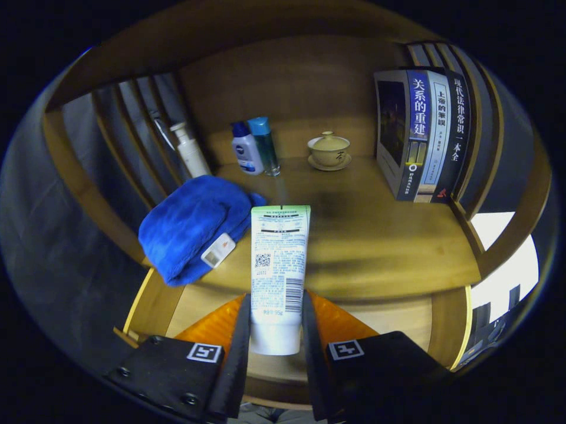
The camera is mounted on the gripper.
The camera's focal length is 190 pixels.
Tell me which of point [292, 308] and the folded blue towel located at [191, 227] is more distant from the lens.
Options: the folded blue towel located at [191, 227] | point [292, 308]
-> the folded blue towel located at [191, 227]
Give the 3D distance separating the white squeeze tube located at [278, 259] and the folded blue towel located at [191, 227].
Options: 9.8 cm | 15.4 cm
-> 15.4 cm
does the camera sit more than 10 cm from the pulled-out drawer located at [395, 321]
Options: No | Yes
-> Yes
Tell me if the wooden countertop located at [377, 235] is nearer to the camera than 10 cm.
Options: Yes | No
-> No
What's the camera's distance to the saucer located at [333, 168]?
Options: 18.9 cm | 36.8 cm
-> 36.8 cm
